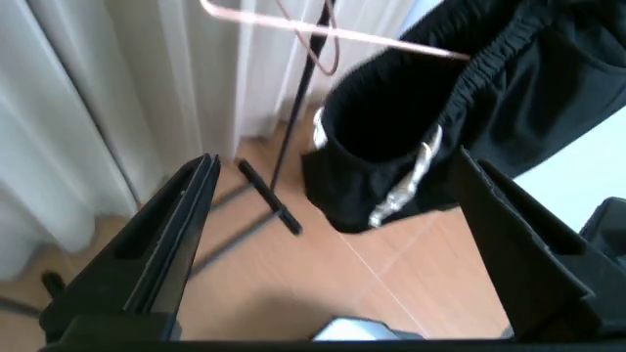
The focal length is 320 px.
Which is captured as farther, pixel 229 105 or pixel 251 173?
pixel 251 173

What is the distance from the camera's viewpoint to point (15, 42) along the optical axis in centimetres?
51.9

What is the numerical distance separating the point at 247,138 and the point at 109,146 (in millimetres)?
696

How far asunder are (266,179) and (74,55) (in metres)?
0.872

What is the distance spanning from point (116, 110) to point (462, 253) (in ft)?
4.712

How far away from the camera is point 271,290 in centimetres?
116.5

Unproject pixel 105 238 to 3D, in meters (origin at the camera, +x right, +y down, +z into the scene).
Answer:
(-0.716, 0.214, 1.100)

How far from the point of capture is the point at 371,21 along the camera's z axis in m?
1.298

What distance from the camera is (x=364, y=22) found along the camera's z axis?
1262mm

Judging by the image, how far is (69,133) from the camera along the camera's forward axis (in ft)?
2.358

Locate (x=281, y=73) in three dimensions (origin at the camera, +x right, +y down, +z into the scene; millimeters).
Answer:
(-106, -380, 1167)

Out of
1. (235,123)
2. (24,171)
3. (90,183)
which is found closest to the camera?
(24,171)

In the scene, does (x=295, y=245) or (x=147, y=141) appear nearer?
(x=147, y=141)

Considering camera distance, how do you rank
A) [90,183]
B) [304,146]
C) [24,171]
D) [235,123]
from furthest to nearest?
1. [304,146]
2. [235,123]
3. [90,183]
4. [24,171]

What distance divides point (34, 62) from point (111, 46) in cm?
14.3

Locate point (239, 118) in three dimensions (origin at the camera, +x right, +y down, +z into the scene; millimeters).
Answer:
(-266, -218, 1191)

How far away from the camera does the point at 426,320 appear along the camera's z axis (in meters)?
1.231

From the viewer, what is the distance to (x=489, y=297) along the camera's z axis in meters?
1.344

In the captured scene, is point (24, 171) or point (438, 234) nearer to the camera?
point (24, 171)

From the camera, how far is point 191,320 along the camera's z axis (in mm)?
1058

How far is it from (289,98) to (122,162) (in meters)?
0.705

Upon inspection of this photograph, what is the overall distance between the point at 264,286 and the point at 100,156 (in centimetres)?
68.6

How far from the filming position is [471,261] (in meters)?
1.425
